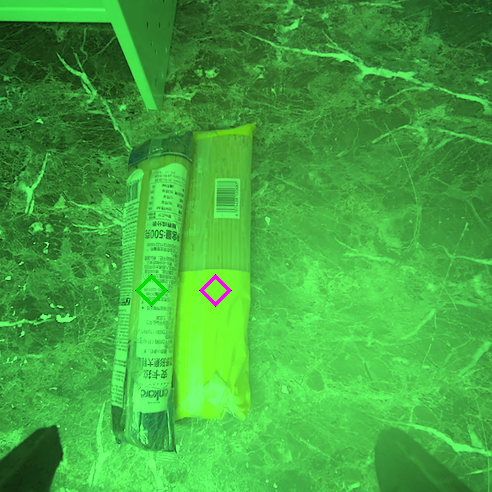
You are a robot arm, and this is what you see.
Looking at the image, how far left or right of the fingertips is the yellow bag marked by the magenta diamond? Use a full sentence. The arm's lateral step to align the jaws with the yellow bag marked by the magenta diamond is 0.3 centimetres to the right.
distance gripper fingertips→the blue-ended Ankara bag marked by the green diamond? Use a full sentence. The blue-ended Ankara bag marked by the green diamond lies roughly 19.8 centimetres from the fingertips.
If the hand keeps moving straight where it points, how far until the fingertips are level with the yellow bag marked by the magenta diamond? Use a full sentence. Along the gripper's pointing direction, the yellow bag marked by the magenta diamond lies ahead of the fingertips by 18.6 centimetres.
